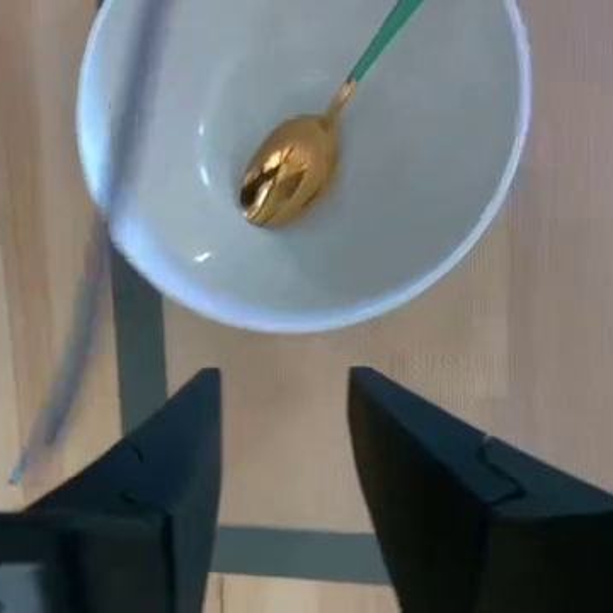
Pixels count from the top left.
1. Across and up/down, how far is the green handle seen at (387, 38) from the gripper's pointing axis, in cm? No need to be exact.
Move 4 cm right and 7 cm up.
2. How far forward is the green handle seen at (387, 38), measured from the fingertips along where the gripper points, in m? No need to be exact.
Still 0.12 m.
